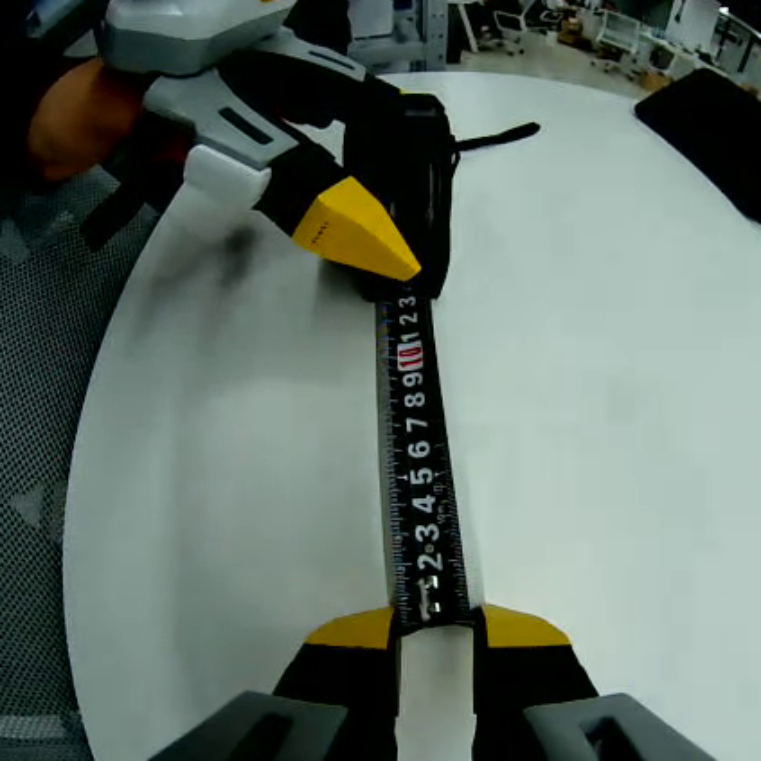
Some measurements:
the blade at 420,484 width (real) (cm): 2.4
